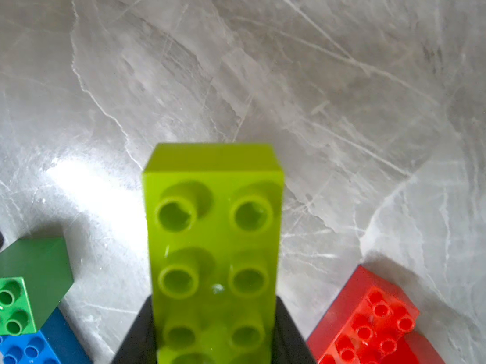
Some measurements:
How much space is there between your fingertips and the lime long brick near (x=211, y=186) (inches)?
2.0 in

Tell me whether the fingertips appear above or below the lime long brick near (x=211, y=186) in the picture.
below

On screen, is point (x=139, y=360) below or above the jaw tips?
below

